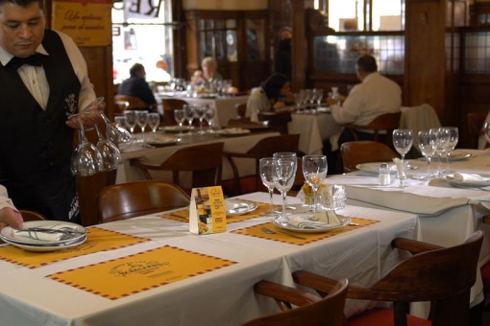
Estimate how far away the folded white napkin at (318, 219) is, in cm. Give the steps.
Opposite edges: (287, 220), (340, 218)
True size ~ 18.5 cm
Apparent size = sqrt((340 - 287)**2 + (220 - 218)**2) = 53 px
Focal length ~ 780 px
Depth = focal length * true size / apparent size = 780 * 18.5 / 53 = 272.3 cm
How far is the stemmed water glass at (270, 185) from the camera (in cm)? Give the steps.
Opposite edges: (265, 157), (271, 215)
True size ~ 20.7 cm
Apparent size = sqrt((271 - 265)**2 + (215 - 157)**2) = 58 px
Depth = focal length * true size / apparent size = 780 * 20.7 / 58 = 278.4 cm
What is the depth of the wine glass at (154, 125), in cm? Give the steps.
Opposite edges: (153, 112), (153, 135)
True size ~ 16.9 cm
Apparent size = 135 - 112 = 23 px
Depth = focal length * true size / apparent size = 780 * 16.9 / 23 = 573.1 cm
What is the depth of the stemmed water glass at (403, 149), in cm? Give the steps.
Opposite edges: (403, 128), (403, 187)
True size ~ 28.2 cm
Apparent size = 187 - 128 = 59 px
Depth = focal length * true size / apparent size = 780 * 28.2 / 59 = 372.8 cm
